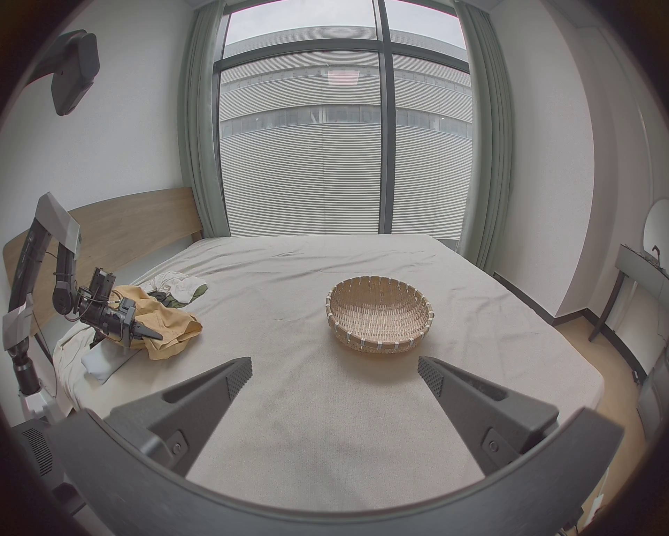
Input: Compute the depth of the spot at (306,225) in camera coordinates.
Output: ~149.5cm
Input: Is the spot at (366,324) in front of the spot at (387,141), as seen from the camera? (Y/N)
Output: Y
Input: I want the one farther from the camera, the spot at (207,352) or the spot at (267,109).
Output: The spot at (267,109)
Input: Depth of the spot at (494,220) from the viewer?
Output: ~115.8cm
